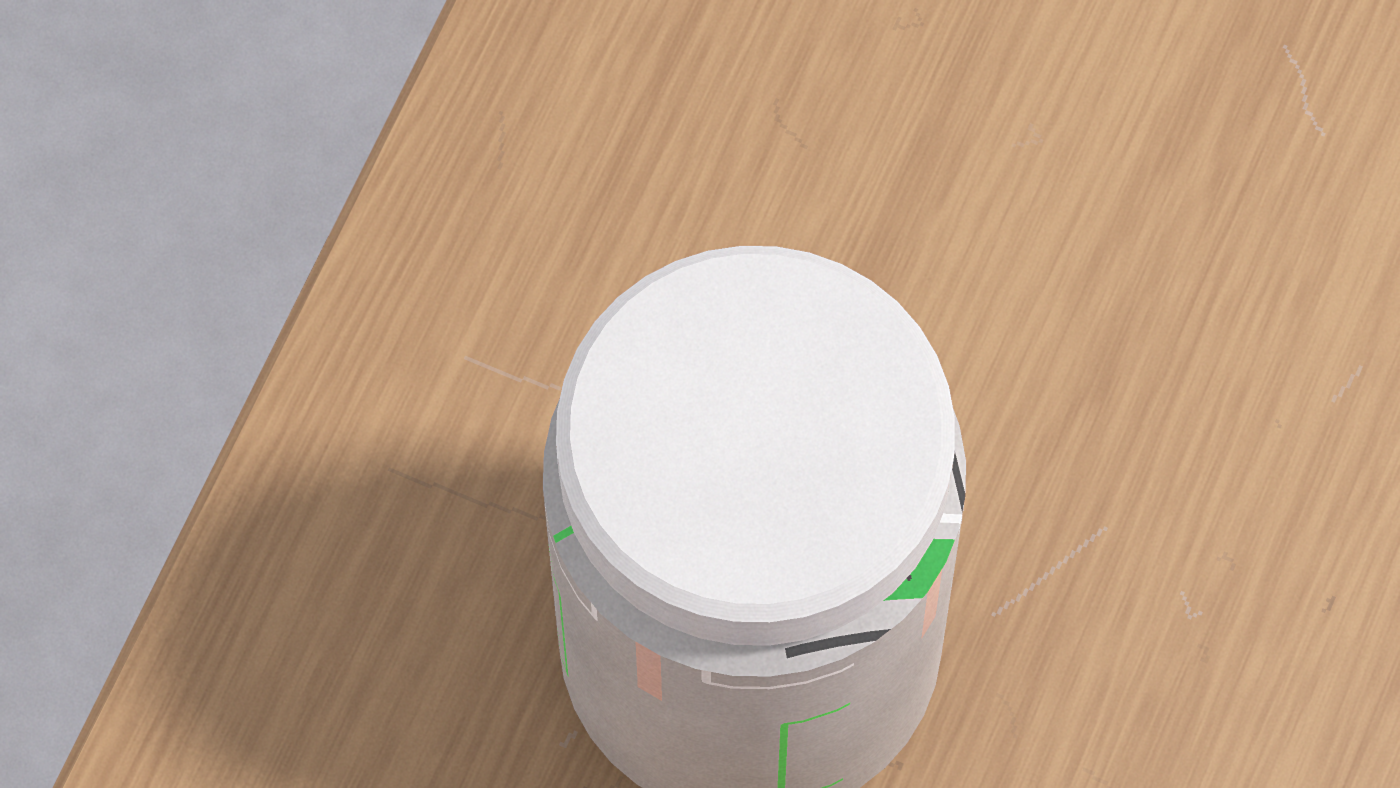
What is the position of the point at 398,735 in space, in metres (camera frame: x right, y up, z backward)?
(-0.048, -0.054, -0.778)

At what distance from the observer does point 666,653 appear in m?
0.694

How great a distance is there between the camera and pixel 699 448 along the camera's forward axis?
2.242 feet

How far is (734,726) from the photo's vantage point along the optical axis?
2.354 feet

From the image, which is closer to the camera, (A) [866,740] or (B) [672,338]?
(B) [672,338]

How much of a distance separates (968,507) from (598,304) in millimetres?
69

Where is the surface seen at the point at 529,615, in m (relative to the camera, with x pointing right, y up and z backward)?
(-0.027, -0.035, -0.784)

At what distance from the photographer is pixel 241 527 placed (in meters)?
0.790

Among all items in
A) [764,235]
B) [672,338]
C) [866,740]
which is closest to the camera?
[672,338]

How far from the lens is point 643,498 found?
681 millimetres

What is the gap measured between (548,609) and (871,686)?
8.5 cm

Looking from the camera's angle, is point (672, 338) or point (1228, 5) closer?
point (672, 338)

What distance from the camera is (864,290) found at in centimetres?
69.1

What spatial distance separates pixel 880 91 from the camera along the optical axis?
81.5 cm

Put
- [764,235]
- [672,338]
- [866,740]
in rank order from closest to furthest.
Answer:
[672,338], [866,740], [764,235]

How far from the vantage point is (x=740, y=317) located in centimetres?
69.0

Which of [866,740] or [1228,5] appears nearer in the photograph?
[866,740]

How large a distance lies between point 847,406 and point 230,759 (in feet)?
0.468

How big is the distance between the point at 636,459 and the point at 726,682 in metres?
0.037

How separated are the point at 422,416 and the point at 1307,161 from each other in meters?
0.151

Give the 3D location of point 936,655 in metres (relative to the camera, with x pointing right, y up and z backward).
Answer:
(0.036, -0.040, -0.750)

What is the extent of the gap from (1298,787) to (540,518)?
12.8 cm

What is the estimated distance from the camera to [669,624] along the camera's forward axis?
687mm
